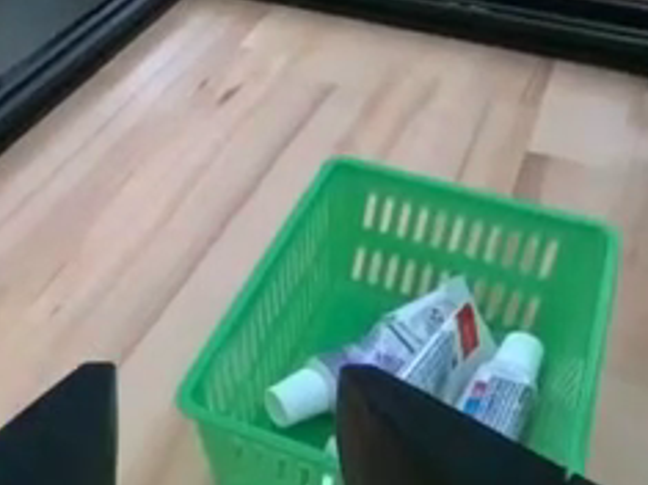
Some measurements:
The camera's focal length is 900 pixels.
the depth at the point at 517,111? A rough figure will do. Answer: The depth is 21 inches.
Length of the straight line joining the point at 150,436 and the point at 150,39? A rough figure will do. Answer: I'd say 13 inches.
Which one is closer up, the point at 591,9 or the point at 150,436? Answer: That would be the point at 150,436.
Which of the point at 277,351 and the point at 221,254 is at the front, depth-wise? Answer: the point at 277,351
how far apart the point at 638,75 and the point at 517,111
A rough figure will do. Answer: It comes to 4 inches.
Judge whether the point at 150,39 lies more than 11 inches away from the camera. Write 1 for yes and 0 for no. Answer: 1
